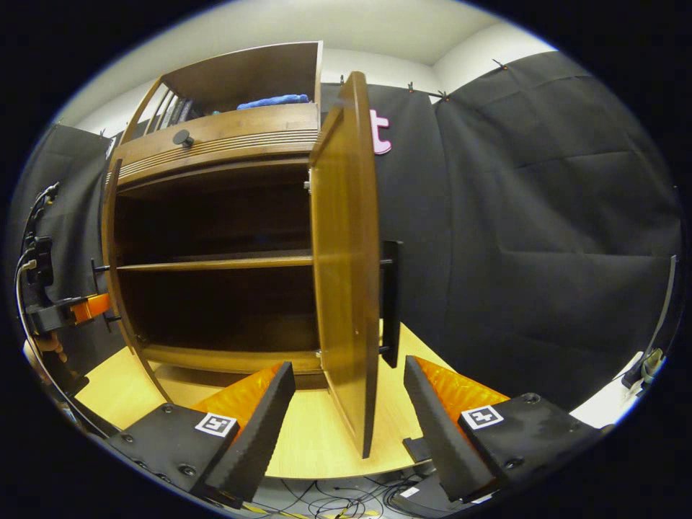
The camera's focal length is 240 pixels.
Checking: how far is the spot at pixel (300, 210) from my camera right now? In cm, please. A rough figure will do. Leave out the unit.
80
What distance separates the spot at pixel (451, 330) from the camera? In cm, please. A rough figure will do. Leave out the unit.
104
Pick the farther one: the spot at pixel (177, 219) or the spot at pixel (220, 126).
spot at pixel (177, 219)
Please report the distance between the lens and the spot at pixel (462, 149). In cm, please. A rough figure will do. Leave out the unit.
92
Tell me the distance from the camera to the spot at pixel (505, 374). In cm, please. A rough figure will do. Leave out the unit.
68
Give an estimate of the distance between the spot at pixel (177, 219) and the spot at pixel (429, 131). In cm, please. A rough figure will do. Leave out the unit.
130
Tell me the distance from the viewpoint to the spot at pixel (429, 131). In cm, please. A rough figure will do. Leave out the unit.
100
